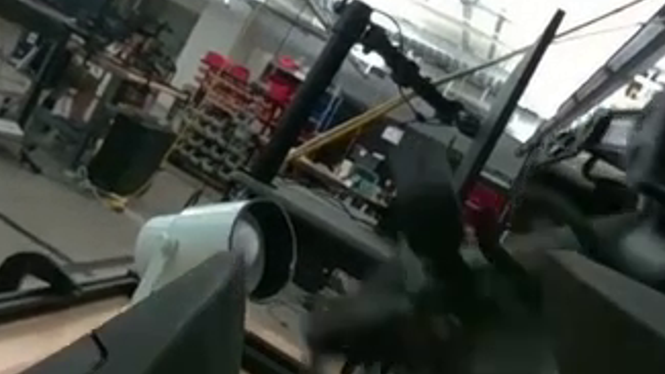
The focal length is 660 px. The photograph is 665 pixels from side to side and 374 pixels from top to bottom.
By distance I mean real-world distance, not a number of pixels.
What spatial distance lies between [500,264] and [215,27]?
4.745m

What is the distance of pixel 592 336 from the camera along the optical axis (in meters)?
0.089

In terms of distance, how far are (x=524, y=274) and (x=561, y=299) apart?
9.72 inches

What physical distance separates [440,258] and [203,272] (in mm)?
243

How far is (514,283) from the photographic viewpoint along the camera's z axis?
1.099 feet

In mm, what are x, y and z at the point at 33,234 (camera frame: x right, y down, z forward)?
(-1431, 224, 3190)

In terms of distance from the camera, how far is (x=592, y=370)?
0.090 m

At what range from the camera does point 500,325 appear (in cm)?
32.9

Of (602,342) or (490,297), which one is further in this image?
(490,297)

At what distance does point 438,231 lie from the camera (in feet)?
1.047

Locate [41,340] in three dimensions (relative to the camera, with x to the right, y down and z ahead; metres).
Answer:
(-0.256, 0.135, 0.589)

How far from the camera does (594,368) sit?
0.089m

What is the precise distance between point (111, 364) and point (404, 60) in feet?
4.148

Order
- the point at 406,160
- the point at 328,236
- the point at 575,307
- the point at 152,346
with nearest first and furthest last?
the point at 152,346
the point at 575,307
the point at 406,160
the point at 328,236

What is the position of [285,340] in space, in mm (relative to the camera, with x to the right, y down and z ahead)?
(-61, 200, 876)

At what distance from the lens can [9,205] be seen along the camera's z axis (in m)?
3.377

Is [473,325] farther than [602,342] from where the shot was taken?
Yes

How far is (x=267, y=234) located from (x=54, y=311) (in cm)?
22.3

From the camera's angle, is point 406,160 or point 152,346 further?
point 406,160

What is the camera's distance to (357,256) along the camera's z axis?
3.637 ft

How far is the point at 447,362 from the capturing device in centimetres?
34.1

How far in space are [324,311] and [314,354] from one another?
0.026 m

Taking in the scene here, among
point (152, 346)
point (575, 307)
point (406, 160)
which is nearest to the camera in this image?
point (152, 346)
